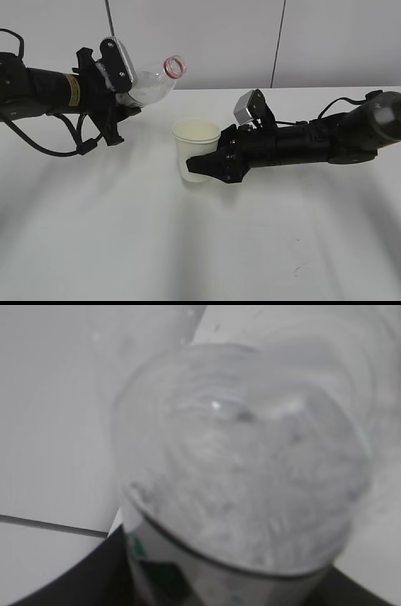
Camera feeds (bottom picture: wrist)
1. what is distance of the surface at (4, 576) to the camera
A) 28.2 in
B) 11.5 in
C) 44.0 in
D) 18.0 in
B) 11.5 in
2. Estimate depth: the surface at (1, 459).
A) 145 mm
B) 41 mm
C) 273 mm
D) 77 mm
C) 273 mm
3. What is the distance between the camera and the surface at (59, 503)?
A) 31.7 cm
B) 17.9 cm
A) 31.7 cm
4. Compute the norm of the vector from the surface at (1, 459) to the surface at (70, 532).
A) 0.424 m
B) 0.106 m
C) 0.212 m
B) 0.106 m
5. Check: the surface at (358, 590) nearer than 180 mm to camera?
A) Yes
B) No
A) Yes
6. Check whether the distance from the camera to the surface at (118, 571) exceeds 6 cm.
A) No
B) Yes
B) Yes
